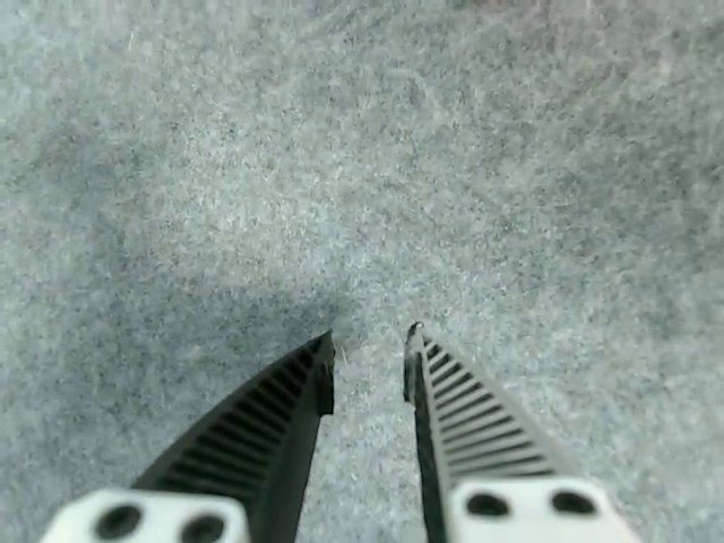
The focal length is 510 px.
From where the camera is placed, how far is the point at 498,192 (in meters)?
0.14

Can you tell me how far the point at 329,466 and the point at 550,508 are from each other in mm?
97

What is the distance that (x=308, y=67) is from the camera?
15.8 centimetres

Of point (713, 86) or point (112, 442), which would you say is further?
point (112, 442)

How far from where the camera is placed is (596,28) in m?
0.14

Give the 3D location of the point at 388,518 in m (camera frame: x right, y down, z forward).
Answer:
(0.008, 0.074, 0.153)

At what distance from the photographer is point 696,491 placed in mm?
130

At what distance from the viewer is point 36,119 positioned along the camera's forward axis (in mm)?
182

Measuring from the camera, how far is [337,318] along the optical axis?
157mm

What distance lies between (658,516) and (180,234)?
16.1cm

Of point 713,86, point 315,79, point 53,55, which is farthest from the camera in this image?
point 53,55

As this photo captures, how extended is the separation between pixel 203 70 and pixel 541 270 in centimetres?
12.3

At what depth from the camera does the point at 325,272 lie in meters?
0.16

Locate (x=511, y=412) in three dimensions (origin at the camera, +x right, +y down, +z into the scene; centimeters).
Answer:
(2.7, 2.6, 9.3)

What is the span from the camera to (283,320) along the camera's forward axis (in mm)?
161

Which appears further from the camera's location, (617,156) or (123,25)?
(123,25)

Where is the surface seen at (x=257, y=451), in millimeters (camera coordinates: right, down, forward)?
(-18, 32, 89)

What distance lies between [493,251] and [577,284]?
2.4 cm

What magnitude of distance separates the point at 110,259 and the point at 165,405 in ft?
0.17

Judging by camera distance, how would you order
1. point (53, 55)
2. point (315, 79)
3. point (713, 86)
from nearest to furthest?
point (713, 86)
point (315, 79)
point (53, 55)

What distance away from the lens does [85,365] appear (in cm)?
17.9

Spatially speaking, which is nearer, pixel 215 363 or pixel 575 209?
pixel 575 209
